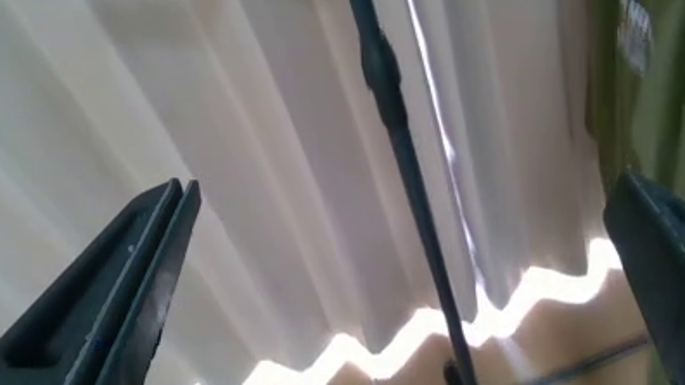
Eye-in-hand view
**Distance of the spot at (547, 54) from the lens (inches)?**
Approximately 34.8 inches.

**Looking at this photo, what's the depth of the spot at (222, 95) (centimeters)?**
Approximately 86.2 centimeters.

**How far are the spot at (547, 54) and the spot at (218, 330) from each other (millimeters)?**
Approximately 809 millimeters.

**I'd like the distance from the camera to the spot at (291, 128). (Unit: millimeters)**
Approximately 907 millimeters.

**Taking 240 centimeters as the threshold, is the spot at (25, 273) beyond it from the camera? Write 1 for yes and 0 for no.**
0

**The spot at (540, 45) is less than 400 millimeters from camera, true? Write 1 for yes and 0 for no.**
0

